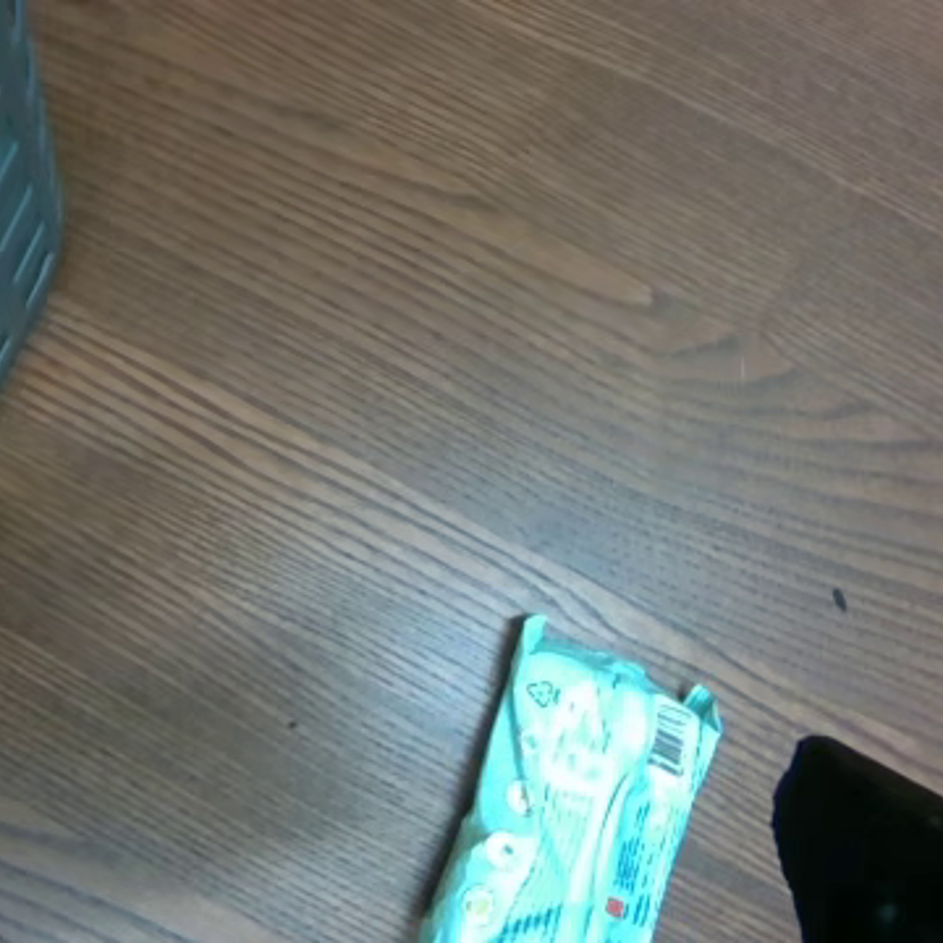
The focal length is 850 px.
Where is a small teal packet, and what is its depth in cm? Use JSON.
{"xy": [598, 760], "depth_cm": 29.1}
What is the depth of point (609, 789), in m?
0.289
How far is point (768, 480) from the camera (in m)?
0.344
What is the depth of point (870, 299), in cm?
36.5
